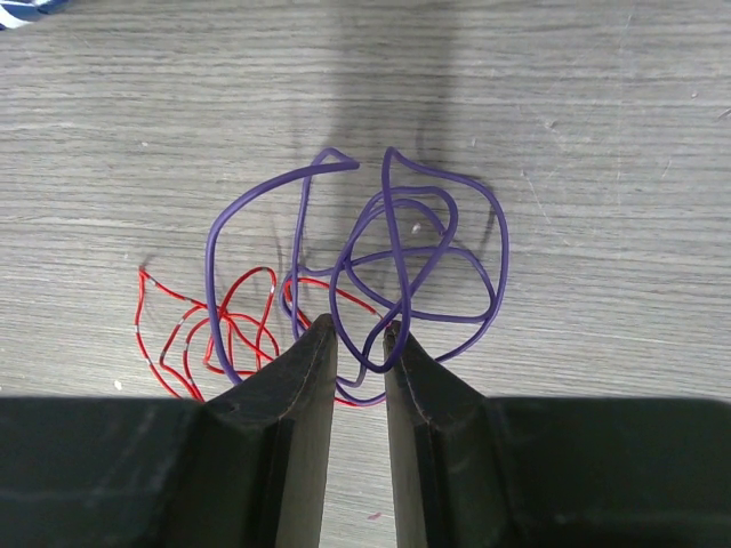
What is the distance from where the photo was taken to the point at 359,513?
24.5cm

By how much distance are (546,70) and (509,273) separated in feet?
0.203

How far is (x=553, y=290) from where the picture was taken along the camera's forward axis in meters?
0.148

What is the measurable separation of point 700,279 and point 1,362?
30.8 centimetres

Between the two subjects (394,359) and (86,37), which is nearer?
(394,359)

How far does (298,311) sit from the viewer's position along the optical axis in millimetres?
170

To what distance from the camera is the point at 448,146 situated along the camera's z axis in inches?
5.06

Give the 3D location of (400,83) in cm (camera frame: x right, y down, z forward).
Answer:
(0.9, -5.2, 12.2)

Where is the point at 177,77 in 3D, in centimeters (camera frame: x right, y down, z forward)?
(-5.6, -5.8, 13.2)

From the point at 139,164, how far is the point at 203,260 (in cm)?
4.0

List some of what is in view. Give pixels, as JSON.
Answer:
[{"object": "red cable", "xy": [225, 314]}, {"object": "purple cable", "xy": [504, 246]}]

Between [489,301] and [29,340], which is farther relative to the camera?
[29,340]

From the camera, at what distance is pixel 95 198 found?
16.1 centimetres

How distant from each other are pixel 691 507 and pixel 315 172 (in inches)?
4.91

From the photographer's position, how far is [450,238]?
14.3 centimetres

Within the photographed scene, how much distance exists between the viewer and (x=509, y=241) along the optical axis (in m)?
0.141

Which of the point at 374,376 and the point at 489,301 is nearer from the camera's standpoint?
the point at 489,301

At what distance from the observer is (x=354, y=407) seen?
0.645ft
